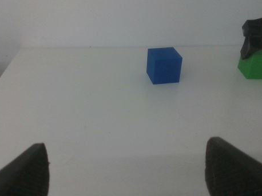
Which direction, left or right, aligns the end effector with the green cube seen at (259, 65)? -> right
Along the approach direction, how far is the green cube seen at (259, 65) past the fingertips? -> 366 mm
